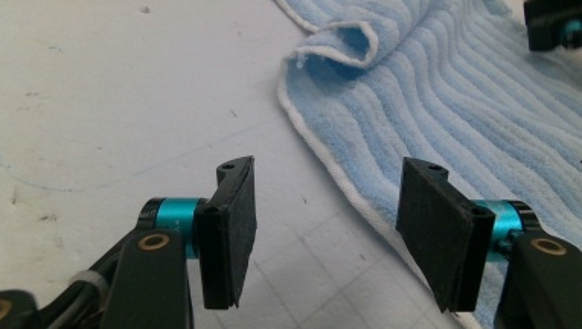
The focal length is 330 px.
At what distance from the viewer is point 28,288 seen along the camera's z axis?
0.100 metres

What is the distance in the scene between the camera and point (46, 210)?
115mm

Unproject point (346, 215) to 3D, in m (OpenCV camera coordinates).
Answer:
(0.023, 0.021, 0.137)

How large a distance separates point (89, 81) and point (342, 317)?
0.500 ft

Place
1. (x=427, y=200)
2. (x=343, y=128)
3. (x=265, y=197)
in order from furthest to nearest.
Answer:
(x=343, y=128) > (x=265, y=197) > (x=427, y=200)

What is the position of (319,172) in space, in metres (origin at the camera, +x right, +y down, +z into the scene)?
(0.013, 0.004, 0.148)

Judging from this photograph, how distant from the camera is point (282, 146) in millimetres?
154

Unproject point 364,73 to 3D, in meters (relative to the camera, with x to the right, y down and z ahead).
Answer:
(0.041, -0.050, 0.184)

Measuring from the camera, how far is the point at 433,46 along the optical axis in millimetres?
213

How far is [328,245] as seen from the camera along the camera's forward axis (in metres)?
0.126

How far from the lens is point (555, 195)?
0.163 meters

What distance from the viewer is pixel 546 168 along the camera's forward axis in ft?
0.566

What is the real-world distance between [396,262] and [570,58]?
0.269m

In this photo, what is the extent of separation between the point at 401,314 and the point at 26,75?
7.46 inches

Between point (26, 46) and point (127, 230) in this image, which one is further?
point (26, 46)

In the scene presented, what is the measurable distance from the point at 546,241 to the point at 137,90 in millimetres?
165

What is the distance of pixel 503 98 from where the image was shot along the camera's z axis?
8.45 inches

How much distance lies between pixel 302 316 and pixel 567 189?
154mm

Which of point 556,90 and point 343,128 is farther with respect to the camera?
point 556,90

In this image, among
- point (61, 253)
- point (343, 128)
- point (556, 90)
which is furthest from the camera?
point (556, 90)

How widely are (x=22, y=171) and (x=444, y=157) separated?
183 millimetres

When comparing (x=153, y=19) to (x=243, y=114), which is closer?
(x=243, y=114)

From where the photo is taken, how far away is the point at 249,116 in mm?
163
